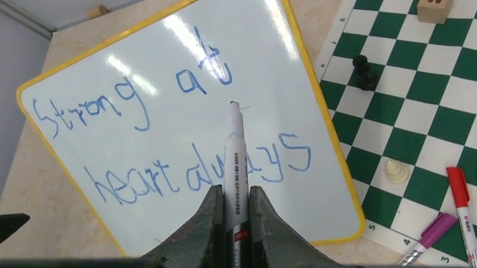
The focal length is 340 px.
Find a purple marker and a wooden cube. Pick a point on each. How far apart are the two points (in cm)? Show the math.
Purple marker: pixel (445, 220), depth ≈ 33.0 cm
Wooden cube: pixel (434, 6), depth ≈ 38.1 cm
Offset across the image ≈ 23.4 cm
Depth offset = 38.1 − 33.0 = 5.1 cm
Distance = √(offset across the image² + depth offset²) = √(23.4² + 5.1²) = 23.9 cm
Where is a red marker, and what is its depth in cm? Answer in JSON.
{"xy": [454, 172], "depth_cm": 33.7}
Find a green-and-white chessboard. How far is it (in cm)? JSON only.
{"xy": [471, 106], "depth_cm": 35.8}
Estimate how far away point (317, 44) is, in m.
0.476
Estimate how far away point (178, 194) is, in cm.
39.5
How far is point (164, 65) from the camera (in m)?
0.322
